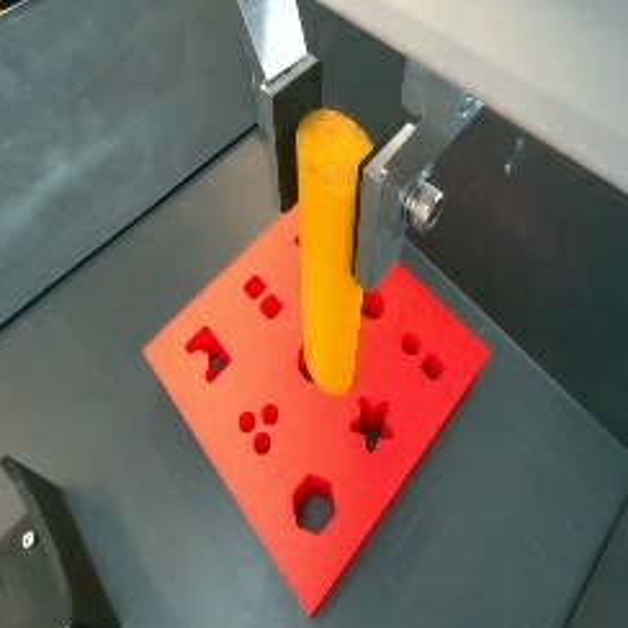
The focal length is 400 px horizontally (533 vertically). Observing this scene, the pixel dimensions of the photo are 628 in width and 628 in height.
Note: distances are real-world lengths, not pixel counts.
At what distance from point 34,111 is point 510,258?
531 mm

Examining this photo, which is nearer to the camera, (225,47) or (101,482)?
(101,482)

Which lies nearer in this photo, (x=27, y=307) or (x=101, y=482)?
(x=101, y=482)

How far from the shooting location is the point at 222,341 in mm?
377

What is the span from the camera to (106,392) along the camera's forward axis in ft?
1.356

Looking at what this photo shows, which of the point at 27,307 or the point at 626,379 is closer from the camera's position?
the point at 626,379

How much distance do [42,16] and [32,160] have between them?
0.122m

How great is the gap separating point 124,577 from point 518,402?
38.6 cm

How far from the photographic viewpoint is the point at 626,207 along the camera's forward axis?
0.316m

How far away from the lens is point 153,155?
50.4 cm

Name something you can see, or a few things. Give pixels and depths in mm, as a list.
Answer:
- red block (294, 469): 328 mm
- peg (328, 289): 149 mm

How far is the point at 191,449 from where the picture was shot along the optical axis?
0.388 metres

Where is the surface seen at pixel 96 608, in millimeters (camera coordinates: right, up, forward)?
(-169, -172, 311)

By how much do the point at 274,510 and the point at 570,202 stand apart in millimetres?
317

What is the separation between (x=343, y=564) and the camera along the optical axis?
0.300 metres

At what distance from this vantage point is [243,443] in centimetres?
33.7

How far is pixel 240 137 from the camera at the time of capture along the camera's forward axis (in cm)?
55.8

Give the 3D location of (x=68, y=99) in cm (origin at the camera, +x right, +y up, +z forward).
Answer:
(-28.7, 18.8, 46.1)
